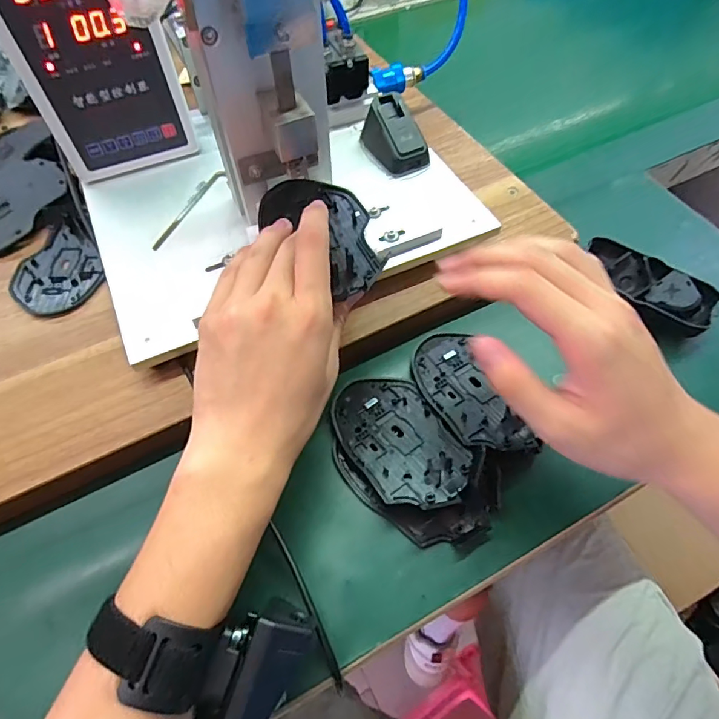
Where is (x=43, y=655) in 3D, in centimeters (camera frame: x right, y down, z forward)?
(-18.8, 17.6, 28.7)

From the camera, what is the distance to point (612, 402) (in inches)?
9.10

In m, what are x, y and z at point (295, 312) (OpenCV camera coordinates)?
(-0.035, -0.025, 0.259)

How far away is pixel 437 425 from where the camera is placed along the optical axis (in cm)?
33.9

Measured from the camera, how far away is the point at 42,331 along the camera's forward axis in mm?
375

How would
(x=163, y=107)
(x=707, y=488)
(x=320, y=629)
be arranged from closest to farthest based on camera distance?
(x=707, y=488) → (x=320, y=629) → (x=163, y=107)

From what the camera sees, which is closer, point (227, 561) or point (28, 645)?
point (227, 561)

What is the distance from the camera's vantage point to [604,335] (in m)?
0.22

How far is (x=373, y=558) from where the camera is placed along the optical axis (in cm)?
30.9

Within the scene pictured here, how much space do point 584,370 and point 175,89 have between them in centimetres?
38.4

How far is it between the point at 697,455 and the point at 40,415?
1.308 feet

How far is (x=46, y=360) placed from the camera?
36.2cm

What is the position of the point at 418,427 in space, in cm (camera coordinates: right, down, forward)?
(4.2, 4.8, 34.1)

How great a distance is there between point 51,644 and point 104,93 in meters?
0.39

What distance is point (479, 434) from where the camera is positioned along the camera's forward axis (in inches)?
12.93

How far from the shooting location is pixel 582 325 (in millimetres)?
225

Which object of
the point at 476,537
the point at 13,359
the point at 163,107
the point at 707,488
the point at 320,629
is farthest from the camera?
the point at 163,107

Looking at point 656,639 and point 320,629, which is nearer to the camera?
point 320,629

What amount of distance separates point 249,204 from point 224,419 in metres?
0.17

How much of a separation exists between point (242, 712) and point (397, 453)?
6.52 inches

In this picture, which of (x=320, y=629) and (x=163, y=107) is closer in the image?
(x=320, y=629)

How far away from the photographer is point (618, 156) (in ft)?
1.73

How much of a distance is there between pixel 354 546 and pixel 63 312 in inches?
11.43
